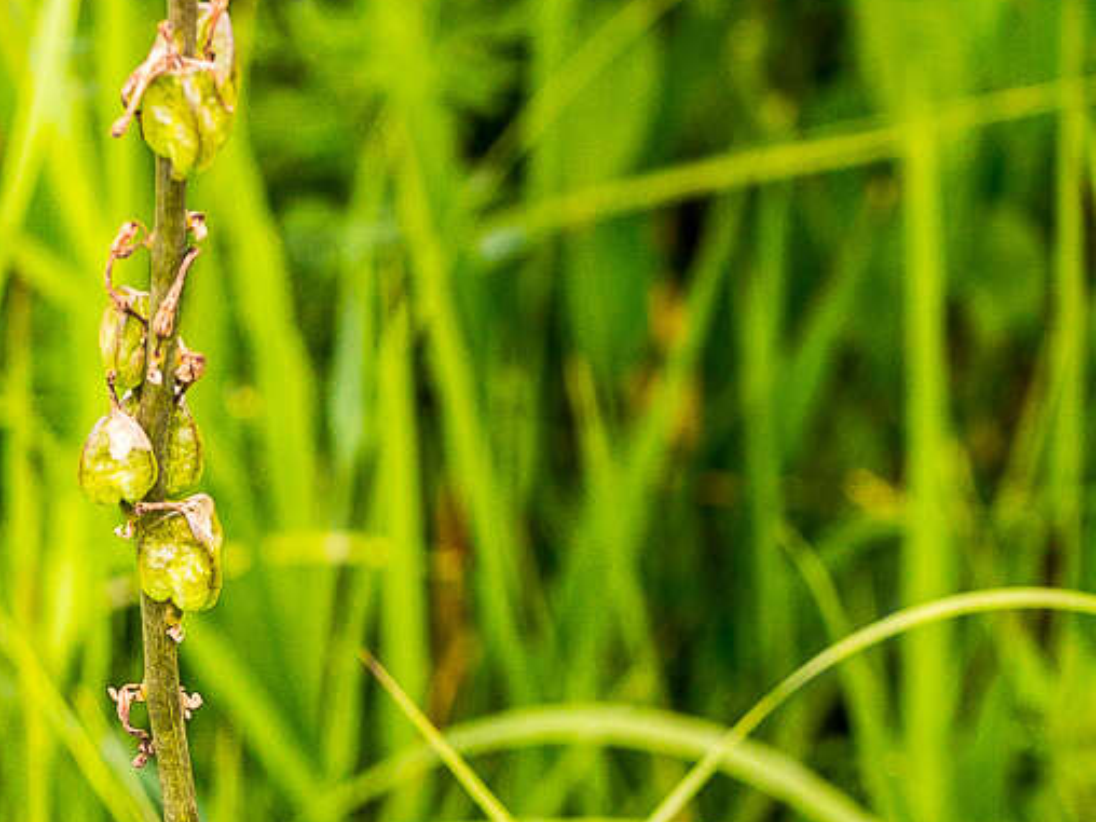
How wide do my fingers need to spread to hold the swollen green fruit at [195, 102]?
Answer: Approximately 7 millimetres.
What is the longest measurement of the swollen green fruit at [195, 102]?
Answer: Approximately 13 millimetres.
How far is the swollen green fruit at [195, 102] from me, looking through this camera?
Answer: Approximately 296 millimetres.
